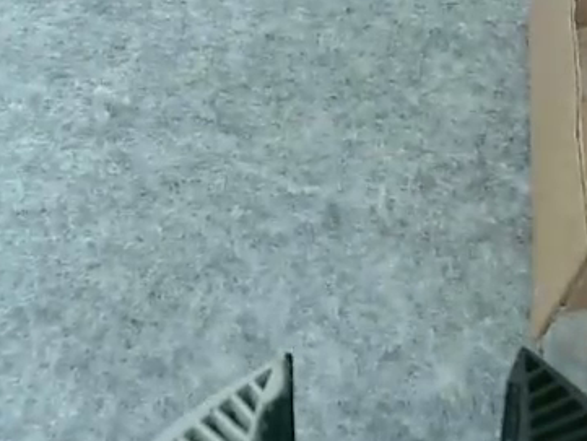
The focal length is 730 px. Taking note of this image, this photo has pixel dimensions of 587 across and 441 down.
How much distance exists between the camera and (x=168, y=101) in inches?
9.67

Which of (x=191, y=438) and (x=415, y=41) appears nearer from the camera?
(x=191, y=438)

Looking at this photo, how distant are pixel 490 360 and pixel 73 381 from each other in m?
0.109

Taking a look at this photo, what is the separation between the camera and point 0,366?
0.665 feet

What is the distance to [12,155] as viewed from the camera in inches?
9.46

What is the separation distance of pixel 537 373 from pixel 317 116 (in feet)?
0.448

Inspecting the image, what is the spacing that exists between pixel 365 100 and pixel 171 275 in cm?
8.4

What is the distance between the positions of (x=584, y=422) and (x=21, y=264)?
6.58 inches

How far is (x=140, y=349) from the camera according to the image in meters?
0.201

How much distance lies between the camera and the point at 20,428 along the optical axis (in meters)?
0.193

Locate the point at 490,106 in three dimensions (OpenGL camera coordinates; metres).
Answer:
(0.064, 0.037, -0.236)

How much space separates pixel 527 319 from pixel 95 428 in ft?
0.381

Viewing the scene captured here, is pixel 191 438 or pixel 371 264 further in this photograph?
pixel 371 264

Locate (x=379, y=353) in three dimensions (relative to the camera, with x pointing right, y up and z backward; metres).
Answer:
(0.023, -0.036, -0.192)

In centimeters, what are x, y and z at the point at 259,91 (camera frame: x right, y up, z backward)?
(-1.1, 4.2, -24.4)

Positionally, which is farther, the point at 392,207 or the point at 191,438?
the point at 392,207

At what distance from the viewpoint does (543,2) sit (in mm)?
236

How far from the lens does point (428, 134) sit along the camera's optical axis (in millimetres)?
230

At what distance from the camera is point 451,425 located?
7.08 inches

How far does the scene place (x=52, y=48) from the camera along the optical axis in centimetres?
26.2

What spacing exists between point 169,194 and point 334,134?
0.054 metres
